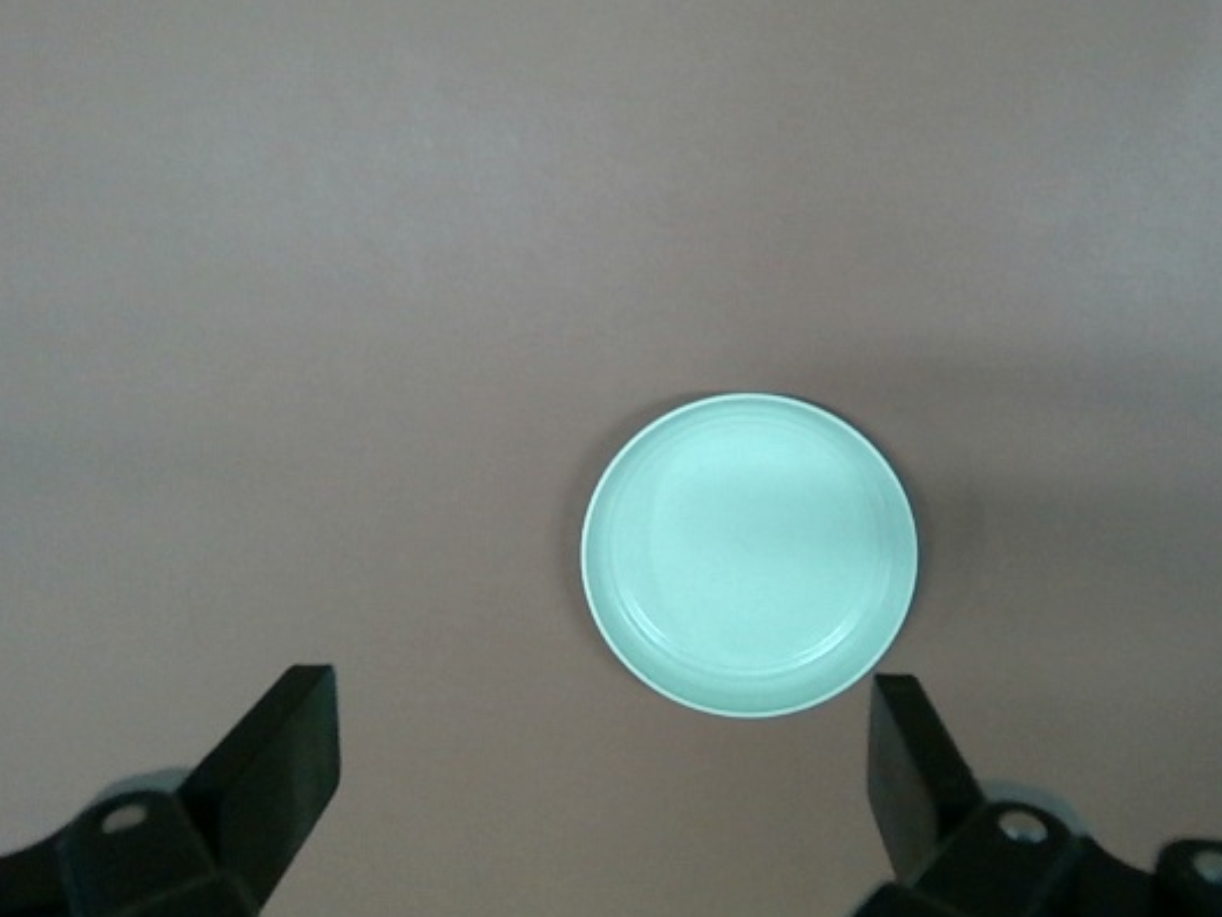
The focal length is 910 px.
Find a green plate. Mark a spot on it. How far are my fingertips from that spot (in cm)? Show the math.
Where the fingertips would meet: at (607, 716), depth ~ 16.4 cm
Green plate: at (750, 552), depth ~ 55.7 cm
Ahead = object depth - fingertip depth = 55.7 - 16.4 = 39.3 cm
Right of the fingertips ~ 6.4 cm
Down from the fingertips ~ 4.7 cm
Straight-line distance = sqrt(ahead**2 + right**2 + down**2) = sqrt(39.3**2 + 6.4**2 + 4.7**2) = 40.1 cm
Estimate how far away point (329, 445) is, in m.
0.56
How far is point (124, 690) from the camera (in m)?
0.58
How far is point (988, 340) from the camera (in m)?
0.54
